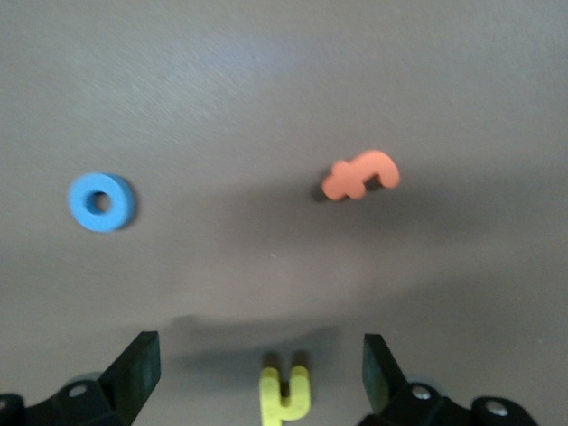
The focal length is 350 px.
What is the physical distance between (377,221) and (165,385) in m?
0.130

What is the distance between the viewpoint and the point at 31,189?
15.5cm

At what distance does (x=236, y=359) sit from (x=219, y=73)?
0.429 feet

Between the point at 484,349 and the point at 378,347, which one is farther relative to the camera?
the point at 484,349

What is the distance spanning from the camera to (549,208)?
0.499ft

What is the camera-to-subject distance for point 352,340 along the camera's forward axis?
0.165m

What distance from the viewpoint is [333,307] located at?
0.533ft

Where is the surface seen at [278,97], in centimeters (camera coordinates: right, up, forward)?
(-0.2, 4.8, 14.6)

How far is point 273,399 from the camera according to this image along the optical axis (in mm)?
161

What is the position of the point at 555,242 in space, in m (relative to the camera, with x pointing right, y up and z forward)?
(0.123, -0.013, 0.155)

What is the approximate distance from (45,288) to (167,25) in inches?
5.14

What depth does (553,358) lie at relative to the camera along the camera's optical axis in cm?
16.5

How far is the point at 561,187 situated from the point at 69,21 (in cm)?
21.9

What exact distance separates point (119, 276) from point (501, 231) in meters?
0.175

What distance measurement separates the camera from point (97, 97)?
14.8cm

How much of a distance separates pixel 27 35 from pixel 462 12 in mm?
177

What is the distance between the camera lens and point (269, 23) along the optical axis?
14.1cm

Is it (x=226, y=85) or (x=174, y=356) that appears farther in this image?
(x=174, y=356)

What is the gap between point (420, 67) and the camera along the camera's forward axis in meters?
0.143

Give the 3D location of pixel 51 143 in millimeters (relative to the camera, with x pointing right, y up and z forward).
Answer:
(-101, 30, 151)

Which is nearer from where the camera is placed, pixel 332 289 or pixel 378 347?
pixel 378 347
